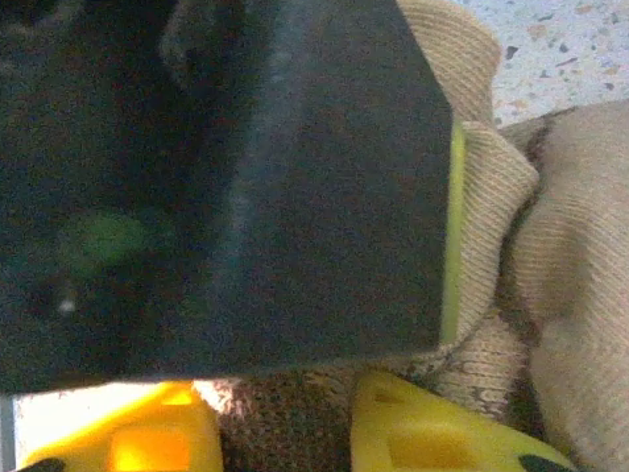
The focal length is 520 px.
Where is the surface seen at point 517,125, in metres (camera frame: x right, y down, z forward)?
(0.042, -0.023, 0.108)

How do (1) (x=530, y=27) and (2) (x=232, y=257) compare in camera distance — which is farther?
(1) (x=530, y=27)

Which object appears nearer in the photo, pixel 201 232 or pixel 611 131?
pixel 201 232

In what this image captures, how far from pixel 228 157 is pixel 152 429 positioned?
0.044 metres

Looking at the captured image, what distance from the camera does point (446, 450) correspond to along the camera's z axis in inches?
2.70

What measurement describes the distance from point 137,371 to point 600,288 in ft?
0.223

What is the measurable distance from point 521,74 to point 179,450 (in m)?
0.099

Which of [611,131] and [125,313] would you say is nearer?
[125,313]

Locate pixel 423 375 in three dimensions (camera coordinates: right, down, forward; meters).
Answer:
(0.019, 0.024, 0.093)

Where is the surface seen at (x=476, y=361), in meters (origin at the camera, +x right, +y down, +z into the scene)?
(0.028, 0.022, 0.092)

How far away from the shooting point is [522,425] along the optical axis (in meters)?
0.089

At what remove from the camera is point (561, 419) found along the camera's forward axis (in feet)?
0.263

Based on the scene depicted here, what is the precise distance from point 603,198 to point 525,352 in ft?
0.093

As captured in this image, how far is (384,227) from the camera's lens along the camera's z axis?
0.200 feet

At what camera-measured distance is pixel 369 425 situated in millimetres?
73

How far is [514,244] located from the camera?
89 millimetres

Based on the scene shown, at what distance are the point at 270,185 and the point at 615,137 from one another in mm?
70

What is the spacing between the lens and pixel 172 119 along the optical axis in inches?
1.85

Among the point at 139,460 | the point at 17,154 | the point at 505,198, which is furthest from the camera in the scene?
the point at 505,198

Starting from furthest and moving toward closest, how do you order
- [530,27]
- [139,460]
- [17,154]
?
[530,27], [139,460], [17,154]

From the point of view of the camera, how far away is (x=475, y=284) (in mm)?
89

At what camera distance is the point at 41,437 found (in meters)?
0.157
